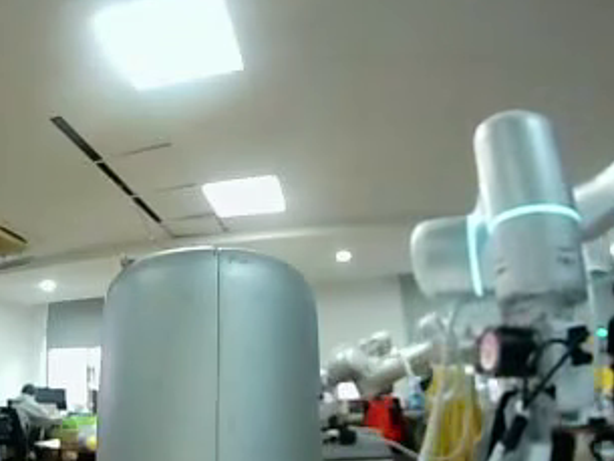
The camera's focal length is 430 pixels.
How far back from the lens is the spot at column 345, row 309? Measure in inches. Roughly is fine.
199 inches.
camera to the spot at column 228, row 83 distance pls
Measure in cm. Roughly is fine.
229 centimetres.
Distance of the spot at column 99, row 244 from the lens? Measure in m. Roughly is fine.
4.02 metres.
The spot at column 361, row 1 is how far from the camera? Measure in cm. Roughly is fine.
185 centimetres.
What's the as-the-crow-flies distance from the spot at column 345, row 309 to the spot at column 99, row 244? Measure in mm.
2893 millimetres.
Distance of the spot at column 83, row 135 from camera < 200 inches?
Yep.
